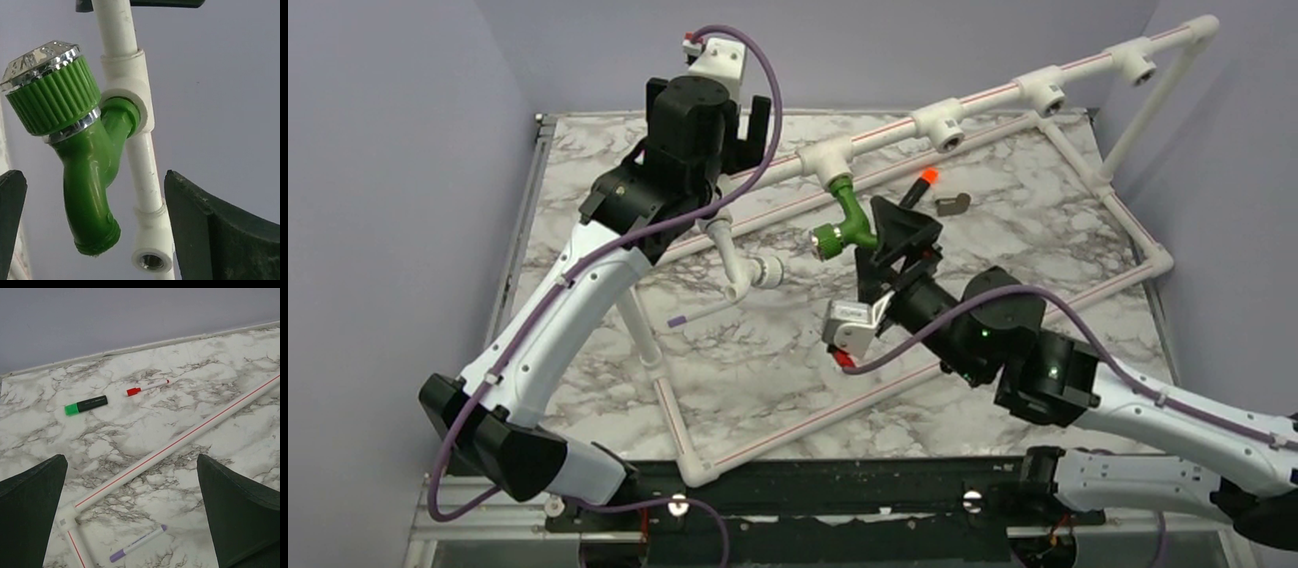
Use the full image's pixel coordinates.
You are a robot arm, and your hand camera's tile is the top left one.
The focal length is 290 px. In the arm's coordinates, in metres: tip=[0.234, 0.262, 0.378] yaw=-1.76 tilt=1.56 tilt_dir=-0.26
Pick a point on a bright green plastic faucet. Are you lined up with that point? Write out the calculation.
Bright green plastic faucet: pixel (80, 149)
Spot straight below the gripper: (92, 174)
Gap right in the image ≈ -0.031 m
Gap up in the image ≈ -0.005 m, ignoring height (the point only appears above the landing spot because of the viewpoint)
Image right, in the arm's axes = (cos(yaw), sin(yaw)) = (cos(-1.76), sin(-1.76)) = (-0.188, -0.982)
Image up, in the arm's axes = (-sin(yaw), cos(yaw)) = (0.982, -0.188)
Move = gap right * image right + gap up * image up = -0.031 * (-0.188, -0.982) + (-0.005) * (0.982, -0.188) = (0.001, 0.031) m
New position = tip + move = (0.234, 0.262) + (0.001, 0.031) = (0.235, 0.293) m
Distance to move = sqrt(0.001^2 + 0.031^2) = 0.031 m
Lined up (within 0.02 m)? 0.031 >= 0.02, so no
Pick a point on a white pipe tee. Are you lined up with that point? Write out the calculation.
White pipe tee: pixel (125, 84)
Spot straight below the gripper: (92, 174)
Gap right in the image ≈ 0.000 m
Gap up in the image ≈ 0.061 m
Image right, in the arm's axes = (cos(yaw), sin(yaw)) = (cos(-1.76), sin(-1.76)) = (-0.188, -0.982)
Image up, in the arm's axes = (-sin(yaw), cos(yaw)) = (0.982, -0.188)
Move = gap right * image right + gap up * image up = 0.000 * (-0.188, -0.982) + 0.061 * (0.982, -0.188) = (0.060, -0.011) m
New position = tip + move = (0.234, 0.262) + (0.060, -0.011) = (0.294, 0.251) m
Distance to move = sqrt(0.060^2 + (-0.011)^2) = 0.061 m
Lined up (within 0.02 m)? 0.061 >= 0.02, so no
